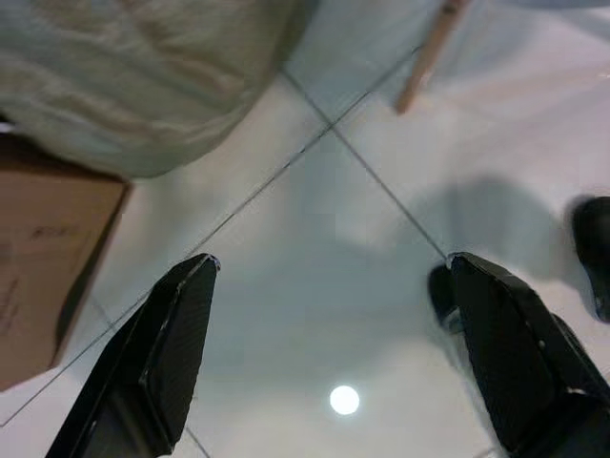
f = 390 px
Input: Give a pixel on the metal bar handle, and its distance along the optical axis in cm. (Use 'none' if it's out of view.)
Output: none
Input: In this picture, how far from the camera is the wooden chair leg at 430,57? (Unit: cm)
(Use 'none' if it's out of view.)
Output: 52.3 cm
